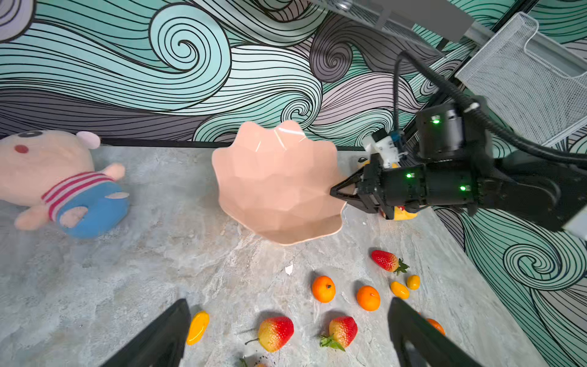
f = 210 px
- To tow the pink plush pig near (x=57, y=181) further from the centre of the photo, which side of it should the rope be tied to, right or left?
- left
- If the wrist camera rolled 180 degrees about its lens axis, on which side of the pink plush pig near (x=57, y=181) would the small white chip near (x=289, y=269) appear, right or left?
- left
